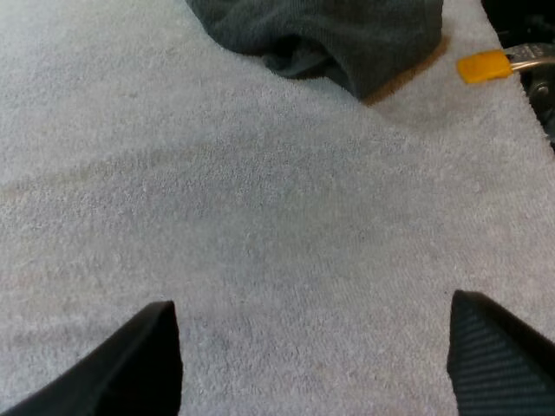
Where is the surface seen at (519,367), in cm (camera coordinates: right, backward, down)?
(3.8, -8.6, 2.4)

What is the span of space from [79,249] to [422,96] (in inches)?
10.45

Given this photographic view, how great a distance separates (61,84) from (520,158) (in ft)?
1.268

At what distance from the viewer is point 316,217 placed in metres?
0.340

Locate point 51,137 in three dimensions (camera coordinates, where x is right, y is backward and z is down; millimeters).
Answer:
(-190, -436, -65)

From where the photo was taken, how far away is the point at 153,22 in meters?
0.516

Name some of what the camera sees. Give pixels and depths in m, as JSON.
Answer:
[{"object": "crumpled towel", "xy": [338, 35], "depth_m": 0.379}]

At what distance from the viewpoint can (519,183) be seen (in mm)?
330

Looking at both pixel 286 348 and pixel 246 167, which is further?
pixel 246 167

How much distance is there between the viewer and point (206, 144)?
0.399 metres

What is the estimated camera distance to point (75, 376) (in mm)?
80

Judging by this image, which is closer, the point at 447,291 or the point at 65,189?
the point at 447,291

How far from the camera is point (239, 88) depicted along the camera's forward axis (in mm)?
433

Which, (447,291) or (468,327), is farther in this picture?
(447,291)

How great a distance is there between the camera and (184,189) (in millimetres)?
375

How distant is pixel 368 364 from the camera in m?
0.277

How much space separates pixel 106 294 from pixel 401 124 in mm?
230

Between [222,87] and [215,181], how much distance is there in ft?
0.340
